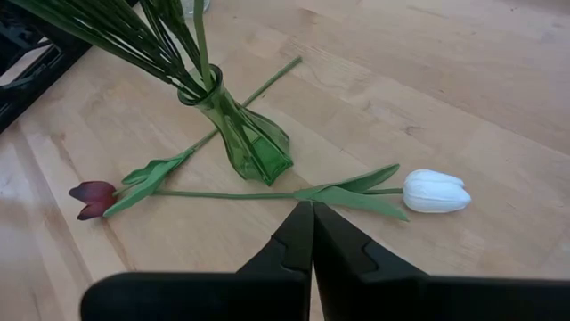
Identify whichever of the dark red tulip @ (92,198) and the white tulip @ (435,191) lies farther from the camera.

The dark red tulip is further away.

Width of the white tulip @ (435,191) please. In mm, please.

About 32 mm, judging by the image.

